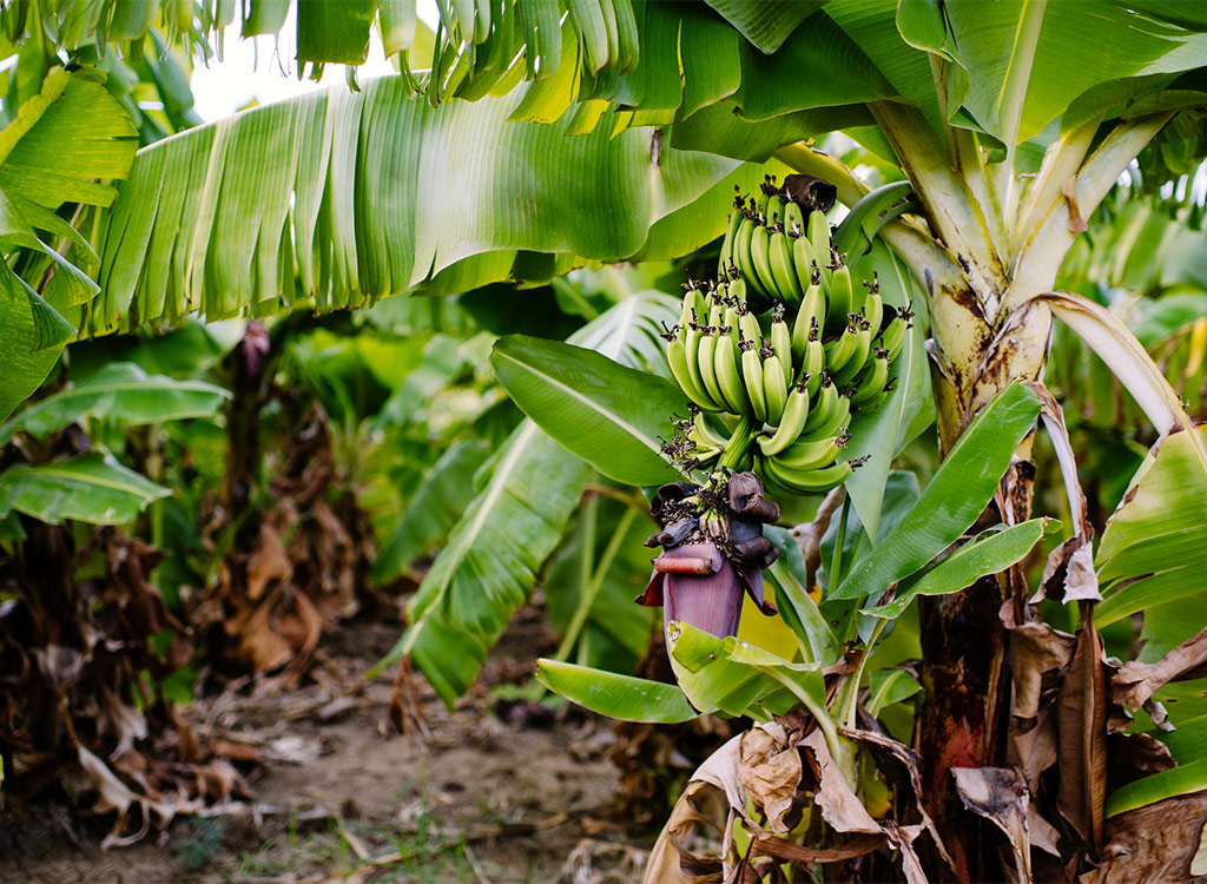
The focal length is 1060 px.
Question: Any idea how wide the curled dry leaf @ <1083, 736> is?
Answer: 0.08 m

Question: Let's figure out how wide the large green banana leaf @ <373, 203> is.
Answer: 0.43 m

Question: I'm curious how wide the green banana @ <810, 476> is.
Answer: 0.04 m

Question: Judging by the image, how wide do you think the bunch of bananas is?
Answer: 0.43 m

